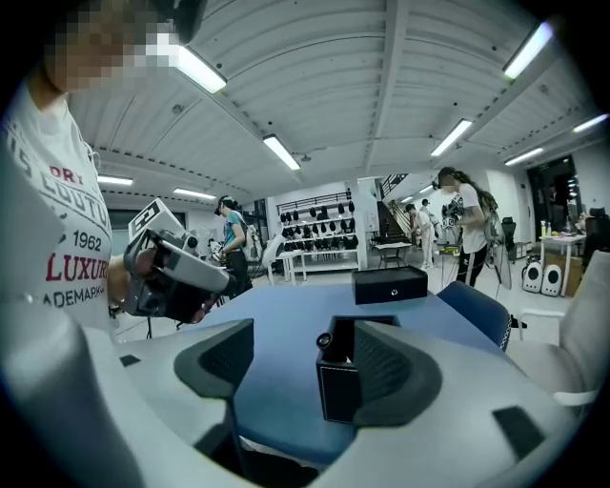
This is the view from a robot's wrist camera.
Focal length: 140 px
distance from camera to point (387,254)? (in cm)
324.9 cm
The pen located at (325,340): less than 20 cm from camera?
Yes
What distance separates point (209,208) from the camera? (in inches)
170.6 in
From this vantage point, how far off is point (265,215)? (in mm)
4601 mm
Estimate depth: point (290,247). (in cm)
386.3 cm
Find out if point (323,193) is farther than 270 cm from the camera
Yes
